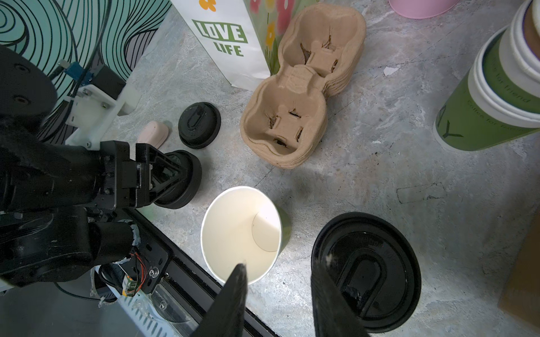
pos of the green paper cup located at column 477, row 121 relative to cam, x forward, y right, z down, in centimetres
(17.9, 18.8, -4.0)
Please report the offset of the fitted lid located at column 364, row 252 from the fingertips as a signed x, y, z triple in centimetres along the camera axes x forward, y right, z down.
(6.3, 7.3, 1.6)
